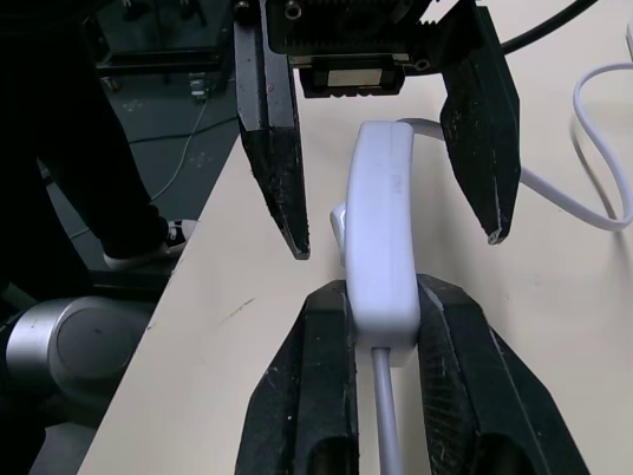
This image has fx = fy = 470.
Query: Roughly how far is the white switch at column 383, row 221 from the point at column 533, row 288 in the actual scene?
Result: 16.0 cm.
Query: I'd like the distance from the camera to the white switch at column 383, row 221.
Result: 9.3 cm.
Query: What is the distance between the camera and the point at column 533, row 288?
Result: 22.1 cm.
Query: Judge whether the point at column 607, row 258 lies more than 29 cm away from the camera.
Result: No.
